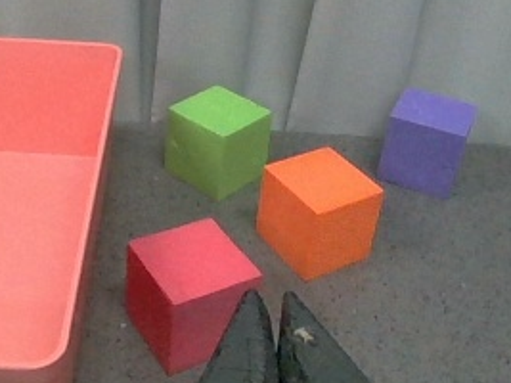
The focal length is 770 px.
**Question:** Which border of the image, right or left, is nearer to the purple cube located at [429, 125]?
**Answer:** Right.

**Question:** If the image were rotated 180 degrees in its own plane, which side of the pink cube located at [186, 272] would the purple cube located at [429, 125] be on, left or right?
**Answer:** Left.

